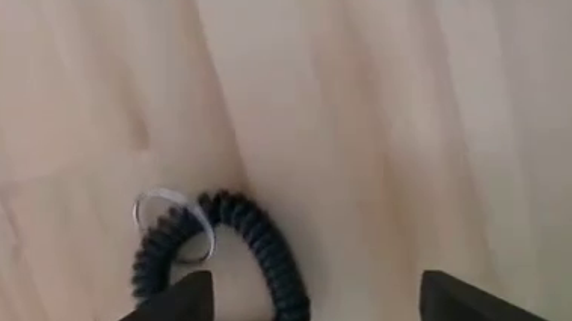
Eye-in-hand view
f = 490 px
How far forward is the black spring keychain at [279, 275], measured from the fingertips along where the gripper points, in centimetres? 1.3
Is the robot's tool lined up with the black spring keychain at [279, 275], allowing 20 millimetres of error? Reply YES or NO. YES.
